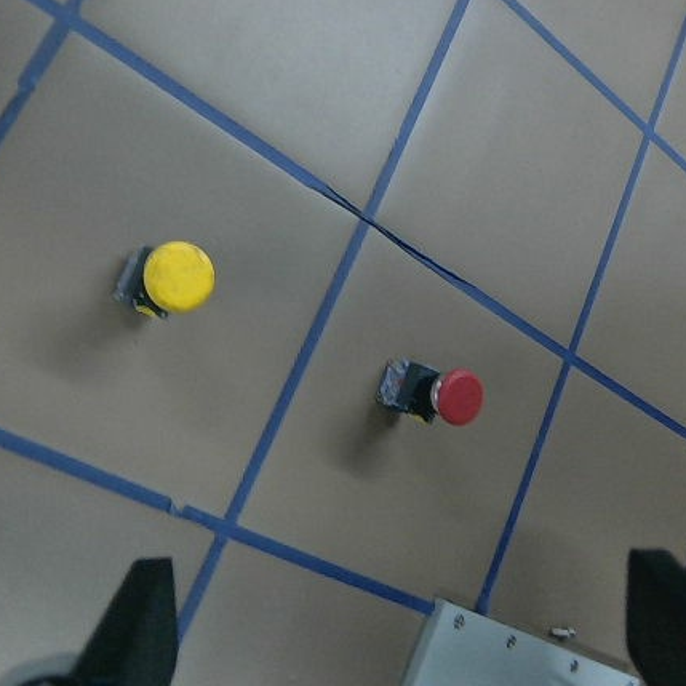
Prompt: how far forward along the gripper's pointing direction is the yellow button located at <179, 279> relative to the finger tips
Answer in mm.
Response: The yellow button located at <179, 279> lies ahead of the gripper tips, along the gripper axis, by 243 millimetres.

Prompt: What translation, sideways and vertical only, points the jaws at the yellow button located at <179, 279>? Answer in mm.
Response: Centering the claw on the yellow button located at <179, 279> means moving it 99 millimetres to the left and 43 millimetres up.

